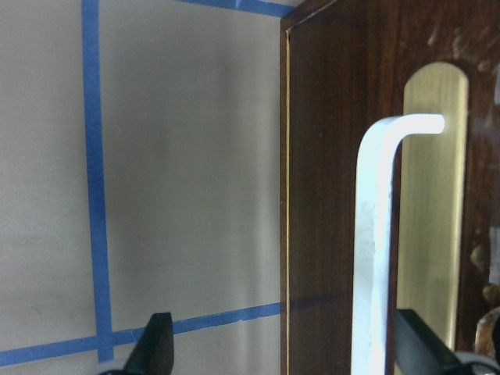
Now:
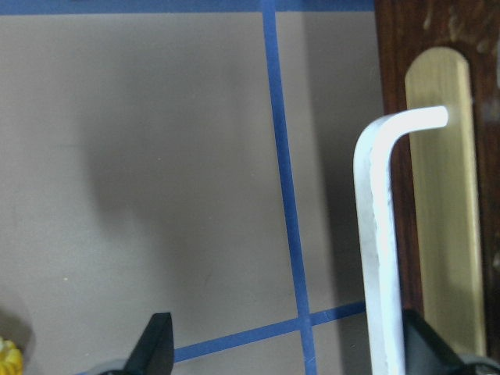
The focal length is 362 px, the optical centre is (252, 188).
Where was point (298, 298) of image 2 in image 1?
[98, 314]
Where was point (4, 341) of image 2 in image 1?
out of view
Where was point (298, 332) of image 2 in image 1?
[94, 352]
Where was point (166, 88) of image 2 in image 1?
out of view
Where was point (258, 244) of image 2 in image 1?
[51, 249]
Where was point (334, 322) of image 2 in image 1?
hidden
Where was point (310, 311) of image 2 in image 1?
[113, 329]
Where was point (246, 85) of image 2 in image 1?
[52, 64]
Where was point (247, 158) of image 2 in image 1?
[44, 148]
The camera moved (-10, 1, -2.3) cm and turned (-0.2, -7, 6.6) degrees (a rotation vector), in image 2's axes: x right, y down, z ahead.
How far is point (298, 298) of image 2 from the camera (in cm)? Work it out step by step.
In image 1: (98, 314)
Lens distortion: small
Corrected for the turn = (98, 314) rotated by (0.2, 7, -6.6) degrees = (162, 321)
Disparity in x = 162 − 298 = -136 px
Pixels from centre = 162 − 252 = -90 px
Depth = (focal length × move right − pixels from centre × move ahead) / disparity = (362 × (-10) − (-90) × (-2.3)) / (-136) = (-3620 − 207) / (-136) = -3827 / (-136) = 28.1 cm
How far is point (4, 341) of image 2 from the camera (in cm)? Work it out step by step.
In image 1: out of view, so can't triangulate
Depth by eye ≈ 21.6 cm
